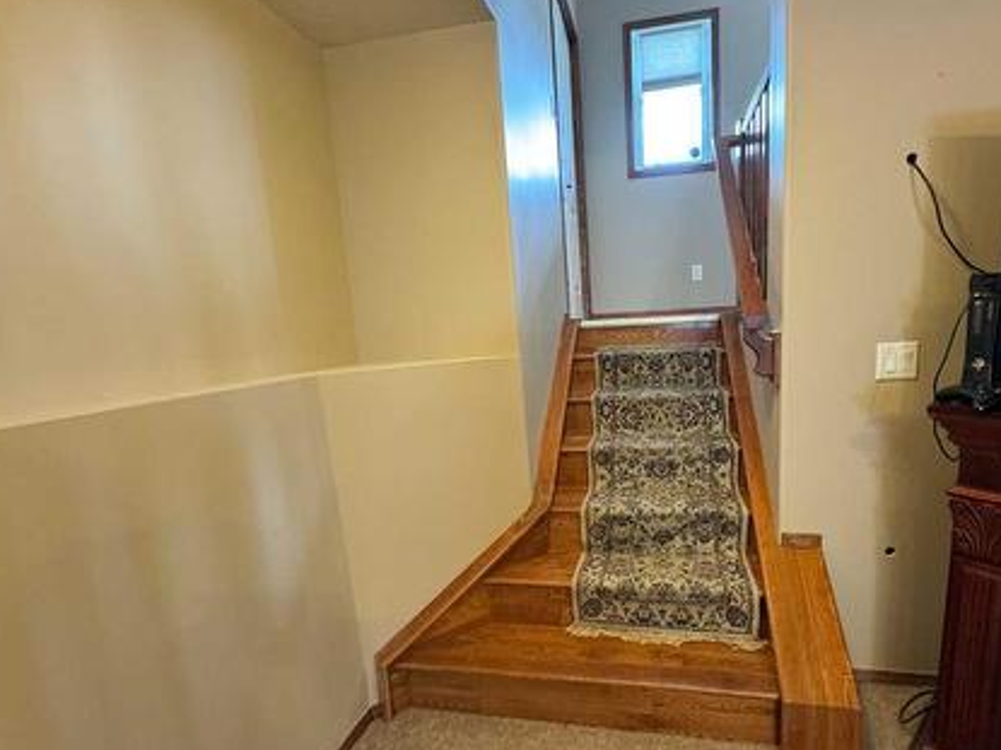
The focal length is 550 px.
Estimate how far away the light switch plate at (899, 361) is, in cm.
163.1
